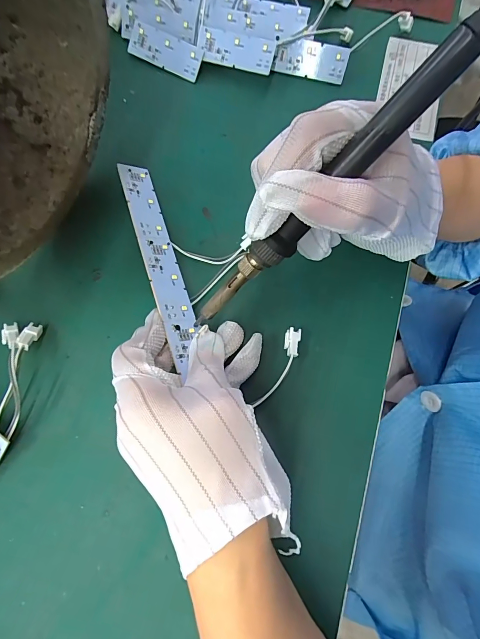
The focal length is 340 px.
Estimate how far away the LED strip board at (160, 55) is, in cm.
28.9
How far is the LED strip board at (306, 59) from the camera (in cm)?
28.3
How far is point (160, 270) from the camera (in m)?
0.237
